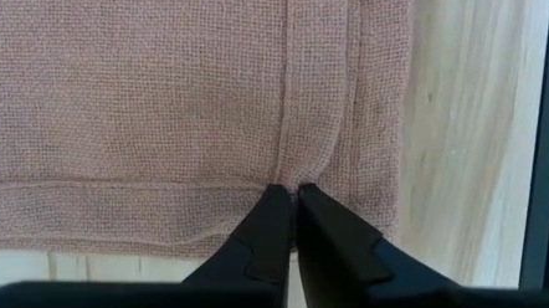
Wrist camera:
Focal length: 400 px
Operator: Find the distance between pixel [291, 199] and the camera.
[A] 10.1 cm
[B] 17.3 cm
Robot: A
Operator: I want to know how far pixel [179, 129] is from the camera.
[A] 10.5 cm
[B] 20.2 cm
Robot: A
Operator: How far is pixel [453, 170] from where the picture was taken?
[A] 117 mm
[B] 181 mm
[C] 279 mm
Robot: A
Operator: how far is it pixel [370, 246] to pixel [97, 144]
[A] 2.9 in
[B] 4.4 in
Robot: A
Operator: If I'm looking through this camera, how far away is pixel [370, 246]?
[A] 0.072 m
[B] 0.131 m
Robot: A
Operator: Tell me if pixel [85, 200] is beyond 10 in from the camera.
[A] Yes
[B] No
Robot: B
